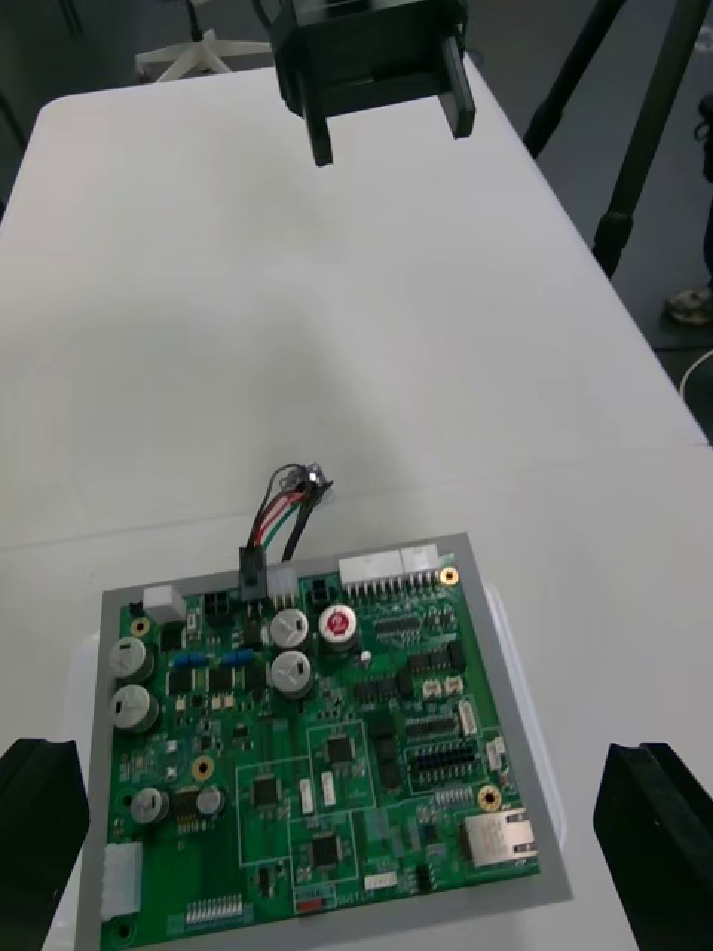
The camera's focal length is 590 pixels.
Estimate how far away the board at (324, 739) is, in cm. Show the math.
Real size: about 16.9 cm
Opposite edges: (111, 779), (496, 708)
Size in pixels = sqrt((496 - 111)^2 + (779 - 708)^2) = 391 px
Depth = focal length * real size / size in pixels = 590 * 16.9 / 391 = 25.5 cm
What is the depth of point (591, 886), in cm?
33.2
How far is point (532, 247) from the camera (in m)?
0.677
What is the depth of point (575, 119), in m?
2.445
